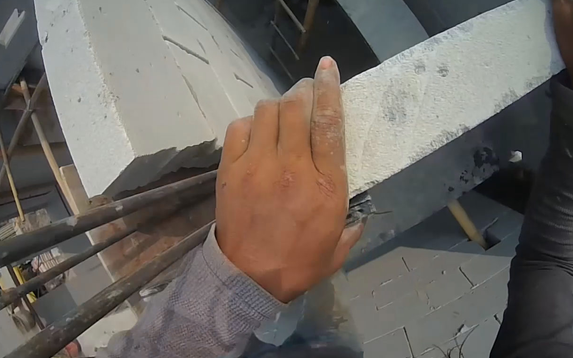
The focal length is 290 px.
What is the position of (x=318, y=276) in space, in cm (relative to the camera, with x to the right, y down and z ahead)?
(2.2, 6.5, 18.7)

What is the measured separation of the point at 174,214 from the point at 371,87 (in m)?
0.307

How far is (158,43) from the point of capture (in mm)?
376

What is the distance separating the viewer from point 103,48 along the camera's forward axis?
228 mm

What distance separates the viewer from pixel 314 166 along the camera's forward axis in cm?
17.7

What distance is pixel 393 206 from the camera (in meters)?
1.267

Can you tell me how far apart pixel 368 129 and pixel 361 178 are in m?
0.035

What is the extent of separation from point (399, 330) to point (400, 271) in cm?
49.6

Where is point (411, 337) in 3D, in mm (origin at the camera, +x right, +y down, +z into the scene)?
(501, 616, 942)

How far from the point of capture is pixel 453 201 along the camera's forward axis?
4.197 feet

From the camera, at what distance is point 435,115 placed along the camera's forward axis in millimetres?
183

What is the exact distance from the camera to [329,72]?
184mm

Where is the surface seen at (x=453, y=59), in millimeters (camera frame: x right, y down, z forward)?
(122, -88, 174)

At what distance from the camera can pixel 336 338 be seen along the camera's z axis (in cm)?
57.2

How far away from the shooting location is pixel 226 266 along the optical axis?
0.555 feet

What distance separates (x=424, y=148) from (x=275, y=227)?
4.58 inches

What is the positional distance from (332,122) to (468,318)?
3.633 ft

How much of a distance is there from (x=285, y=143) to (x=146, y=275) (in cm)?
11.2
